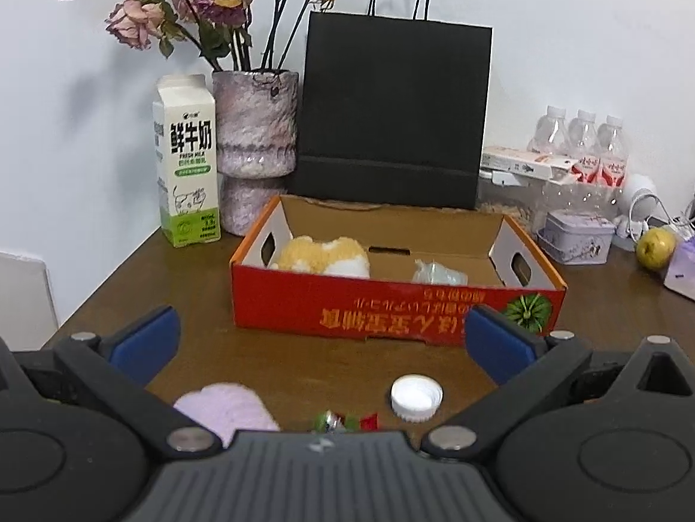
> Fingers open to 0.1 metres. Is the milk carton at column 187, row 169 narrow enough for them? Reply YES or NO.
YES.
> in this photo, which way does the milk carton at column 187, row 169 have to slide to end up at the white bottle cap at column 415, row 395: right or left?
right
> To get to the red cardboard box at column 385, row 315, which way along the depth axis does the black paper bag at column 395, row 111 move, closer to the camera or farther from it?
closer
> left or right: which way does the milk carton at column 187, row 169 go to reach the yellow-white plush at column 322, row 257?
right
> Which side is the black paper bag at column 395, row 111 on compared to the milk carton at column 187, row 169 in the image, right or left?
right
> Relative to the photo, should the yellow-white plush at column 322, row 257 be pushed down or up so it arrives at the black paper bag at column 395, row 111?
up
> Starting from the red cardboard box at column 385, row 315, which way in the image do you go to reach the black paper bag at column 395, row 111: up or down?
up
